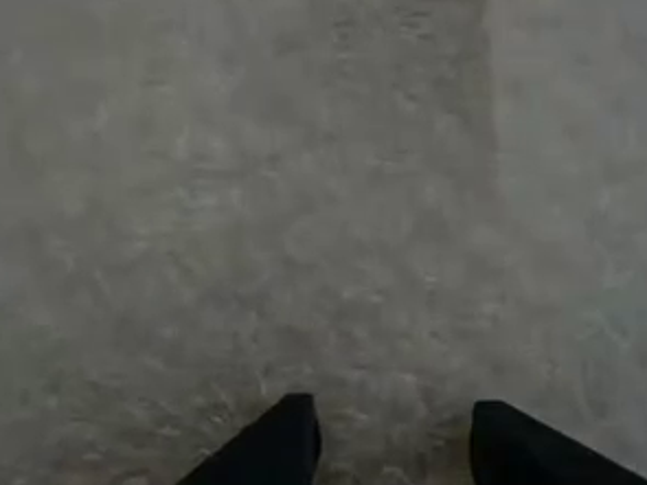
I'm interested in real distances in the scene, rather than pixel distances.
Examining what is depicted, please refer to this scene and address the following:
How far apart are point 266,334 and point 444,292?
0.03m

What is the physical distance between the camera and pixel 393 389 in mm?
106

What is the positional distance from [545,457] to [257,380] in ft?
0.14

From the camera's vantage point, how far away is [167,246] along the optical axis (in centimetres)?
10.3

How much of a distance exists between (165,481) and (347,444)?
0.03 meters

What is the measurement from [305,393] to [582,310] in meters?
0.04

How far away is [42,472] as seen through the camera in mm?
97

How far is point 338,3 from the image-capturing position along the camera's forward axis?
11.3cm

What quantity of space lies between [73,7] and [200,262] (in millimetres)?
42

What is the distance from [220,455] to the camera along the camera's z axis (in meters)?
0.08

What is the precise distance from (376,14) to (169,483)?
77 mm

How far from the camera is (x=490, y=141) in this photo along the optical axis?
11.3 centimetres

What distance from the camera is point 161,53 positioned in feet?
0.35

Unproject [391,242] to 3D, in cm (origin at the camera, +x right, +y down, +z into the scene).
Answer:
(1.0, 0.0, 10.8)

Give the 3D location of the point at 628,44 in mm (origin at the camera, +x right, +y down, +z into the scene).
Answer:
(49, -32, 118)

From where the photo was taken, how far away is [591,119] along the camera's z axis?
4.54 inches

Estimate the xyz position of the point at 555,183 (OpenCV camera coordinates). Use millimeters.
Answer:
(37, -9, 113)

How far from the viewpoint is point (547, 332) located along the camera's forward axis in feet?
0.36
